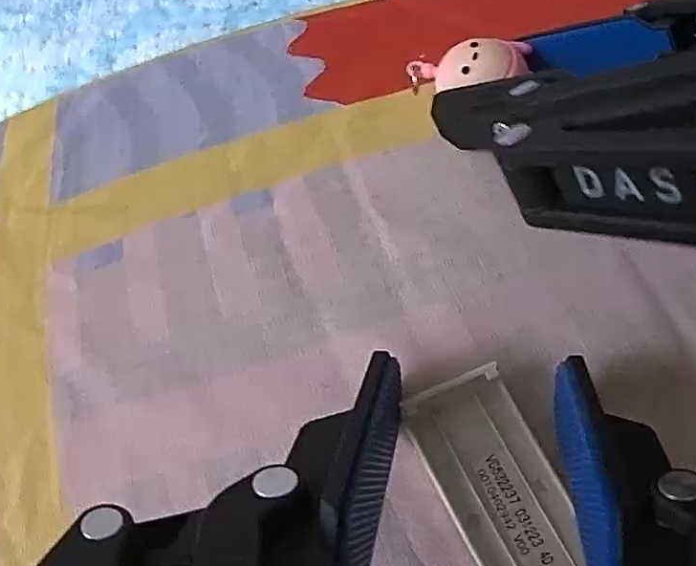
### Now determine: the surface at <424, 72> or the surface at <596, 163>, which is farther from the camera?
surface at <424, 72>

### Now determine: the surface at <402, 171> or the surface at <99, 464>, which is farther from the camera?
surface at <402, 171>

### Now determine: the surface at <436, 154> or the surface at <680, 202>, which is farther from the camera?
surface at <436, 154>

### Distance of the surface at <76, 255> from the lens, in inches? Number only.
6.5

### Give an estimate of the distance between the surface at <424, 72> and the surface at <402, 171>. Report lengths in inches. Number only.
1.8

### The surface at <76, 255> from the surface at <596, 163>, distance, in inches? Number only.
5.8

